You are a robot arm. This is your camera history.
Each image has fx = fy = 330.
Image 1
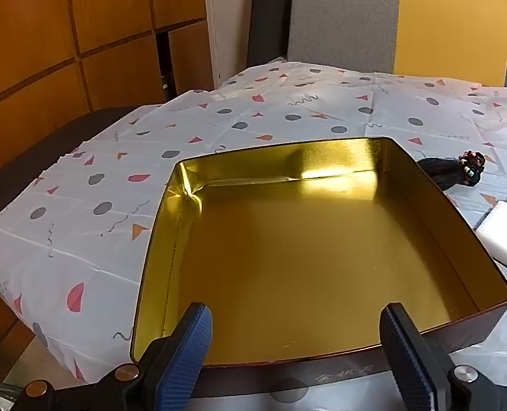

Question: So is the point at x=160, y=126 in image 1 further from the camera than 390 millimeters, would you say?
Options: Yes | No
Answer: Yes

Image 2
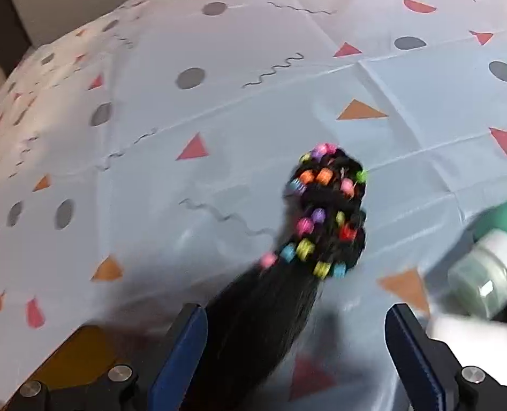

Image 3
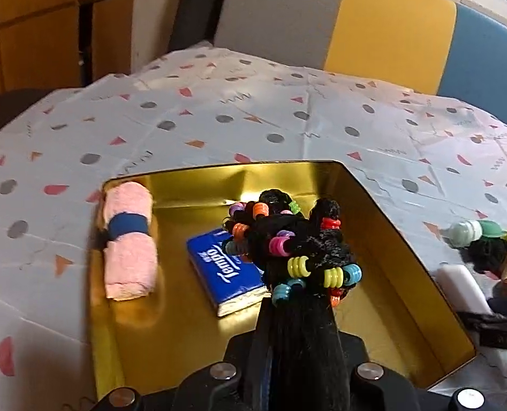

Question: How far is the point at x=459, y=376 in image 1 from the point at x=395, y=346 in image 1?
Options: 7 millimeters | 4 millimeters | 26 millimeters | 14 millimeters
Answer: 26 millimeters

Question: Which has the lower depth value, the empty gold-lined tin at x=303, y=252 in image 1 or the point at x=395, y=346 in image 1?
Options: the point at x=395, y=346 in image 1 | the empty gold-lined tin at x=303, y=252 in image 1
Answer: the point at x=395, y=346 in image 1

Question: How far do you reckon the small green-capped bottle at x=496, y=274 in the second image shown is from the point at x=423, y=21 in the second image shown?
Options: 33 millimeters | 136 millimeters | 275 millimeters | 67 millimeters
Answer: 275 millimeters

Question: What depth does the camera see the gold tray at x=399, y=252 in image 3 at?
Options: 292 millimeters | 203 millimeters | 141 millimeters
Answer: 292 millimeters

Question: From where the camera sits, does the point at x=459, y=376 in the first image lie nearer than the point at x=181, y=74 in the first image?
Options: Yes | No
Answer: Yes

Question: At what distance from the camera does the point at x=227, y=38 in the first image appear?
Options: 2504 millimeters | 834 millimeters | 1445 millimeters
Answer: 1445 millimeters

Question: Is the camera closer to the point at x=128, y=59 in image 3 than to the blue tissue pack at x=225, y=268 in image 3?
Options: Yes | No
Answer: No

